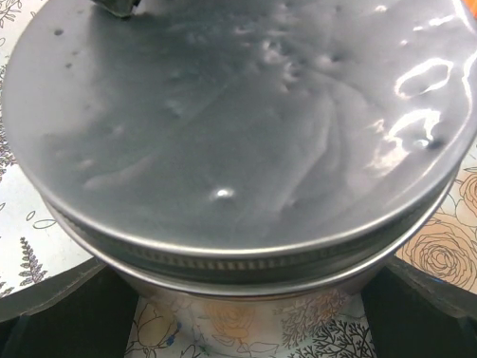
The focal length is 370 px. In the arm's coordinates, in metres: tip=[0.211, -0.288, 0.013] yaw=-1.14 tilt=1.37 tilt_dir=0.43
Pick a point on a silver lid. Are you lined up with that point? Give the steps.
Silver lid: at (242, 117)
Where the gripper would land, going straight down: (249, 250)
Error right in the image ≈ -0.002 m
Error up in the image ≈ -0.013 m, ignoring height (the point only appears above the landing spot because of the viewpoint)
Image right, in the arm's axes = (cos(yaw), sin(yaw)) = (cos(-1.14), sin(-1.14)) = (0.418, -0.909)
Image up, in the arm's axes = (-sin(yaw), cos(yaw)) = (0.909, 0.418)
Move = error right × image right + error up × image up = -0.002 × (0.418, -0.909) + (-0.013) × (0.909, 0.418) = (-0.013, -0.004) m
New position = tip + move = (0.211, -0.288) + (-0.013, -0.004) = (0.198, -0.292) m
Distance to move = √((-0.013)² + (-0.004)²) = 0.014 m
Lined up (within 0.02 m)? 0.014 < 0.02, so yes
